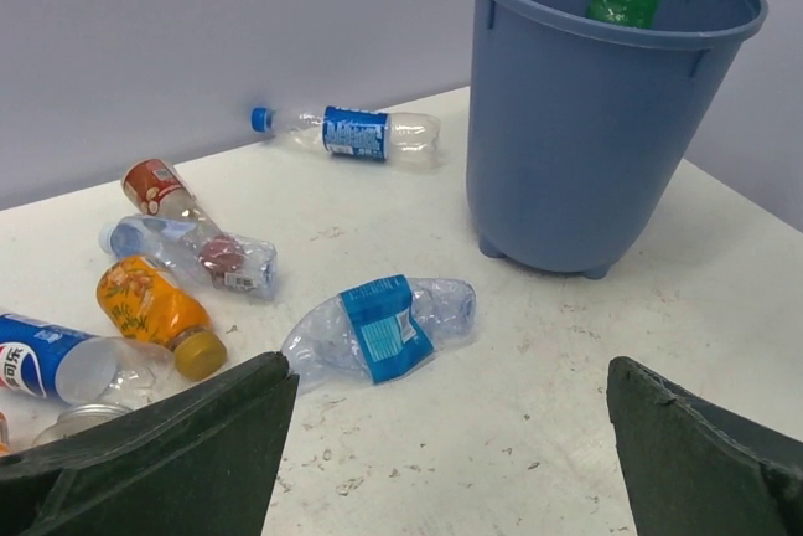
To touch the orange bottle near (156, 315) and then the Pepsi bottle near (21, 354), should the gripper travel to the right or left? Left
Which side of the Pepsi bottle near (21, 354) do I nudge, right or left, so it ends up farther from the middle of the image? Right
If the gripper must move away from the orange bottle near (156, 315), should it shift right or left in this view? Right
